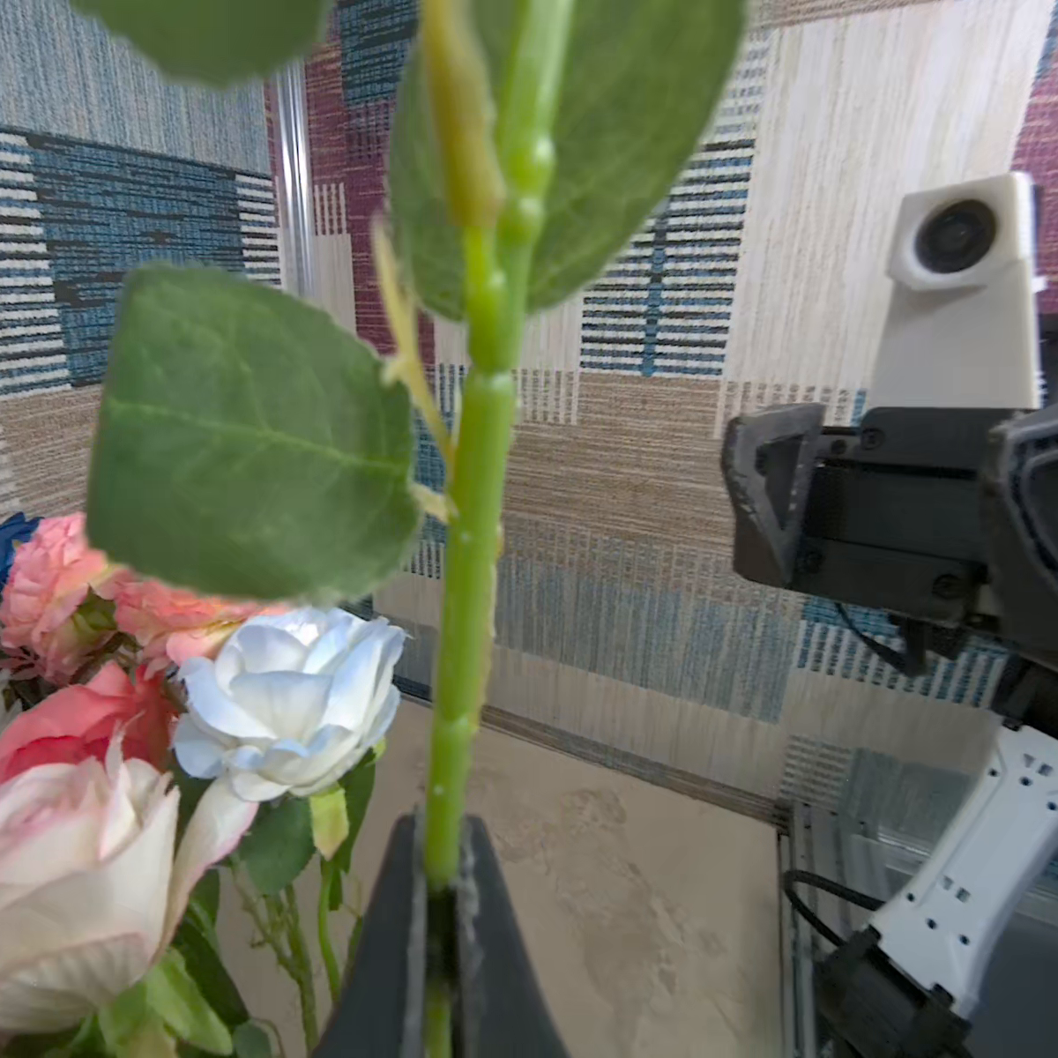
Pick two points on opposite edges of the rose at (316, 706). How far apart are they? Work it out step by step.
Actual size ≈ 6.5 cm
Edges: (187, 697), (394, 712)
Apparent size = √((394 - 187)² + (712 - 697)²) = 208 px
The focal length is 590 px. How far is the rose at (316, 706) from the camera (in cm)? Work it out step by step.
Depth = focal length · actual size / apparent size = 590 · 6.5 / 208 = 18.4 cm
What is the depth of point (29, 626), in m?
0.266
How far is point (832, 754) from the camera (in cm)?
72.5
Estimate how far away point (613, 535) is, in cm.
76.6
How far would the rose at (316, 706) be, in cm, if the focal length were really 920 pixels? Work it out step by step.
Depth = focal length · actual size / apparent size = 920 · 6.5 / 208 = 28.8 cm
